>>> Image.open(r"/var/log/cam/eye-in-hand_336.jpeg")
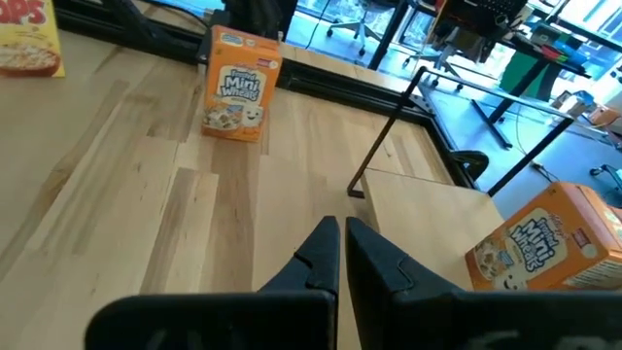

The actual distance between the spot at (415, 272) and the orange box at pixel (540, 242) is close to 9.7 in.
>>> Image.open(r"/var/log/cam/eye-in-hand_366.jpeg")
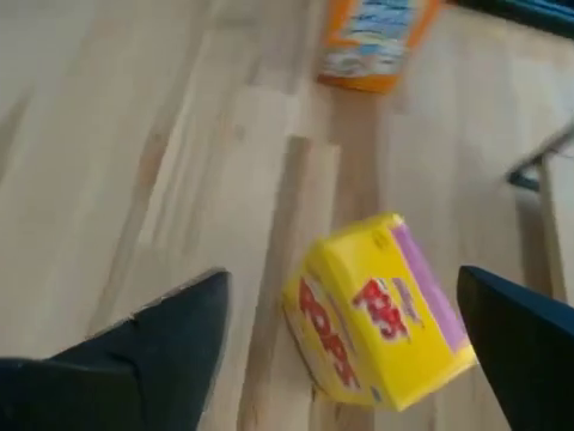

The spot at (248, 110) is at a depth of 12.5 in.
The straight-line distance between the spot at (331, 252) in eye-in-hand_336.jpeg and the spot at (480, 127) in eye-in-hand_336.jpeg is 130.7 in.
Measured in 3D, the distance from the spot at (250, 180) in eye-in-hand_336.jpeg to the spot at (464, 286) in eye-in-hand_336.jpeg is 9.9 in.
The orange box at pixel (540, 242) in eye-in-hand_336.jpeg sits 9.9 in from the camera.
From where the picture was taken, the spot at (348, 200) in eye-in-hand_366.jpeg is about 11.9 in away.
